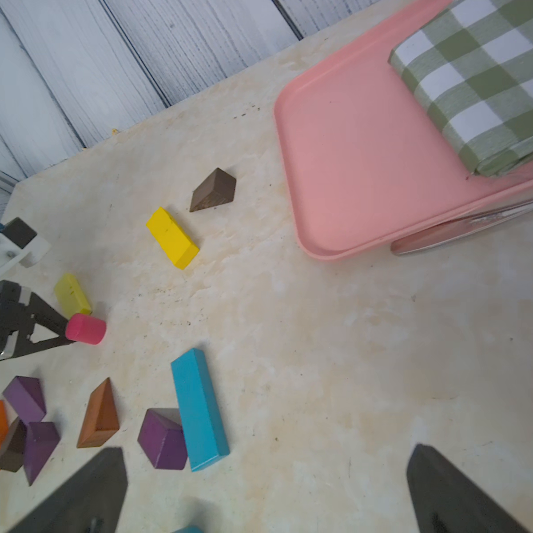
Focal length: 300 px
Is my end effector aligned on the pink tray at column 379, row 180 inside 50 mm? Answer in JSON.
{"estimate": false}
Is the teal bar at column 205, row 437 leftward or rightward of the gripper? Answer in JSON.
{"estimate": "left"}
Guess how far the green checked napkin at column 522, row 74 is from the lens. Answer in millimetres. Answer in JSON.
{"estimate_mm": 209}
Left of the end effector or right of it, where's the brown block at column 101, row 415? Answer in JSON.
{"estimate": "left"}
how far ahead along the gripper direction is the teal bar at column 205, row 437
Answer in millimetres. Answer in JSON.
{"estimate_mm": 98}
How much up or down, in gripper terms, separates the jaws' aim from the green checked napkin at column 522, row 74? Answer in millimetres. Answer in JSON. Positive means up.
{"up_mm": 116}
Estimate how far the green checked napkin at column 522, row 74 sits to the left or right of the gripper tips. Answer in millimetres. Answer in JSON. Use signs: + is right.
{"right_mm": 175}
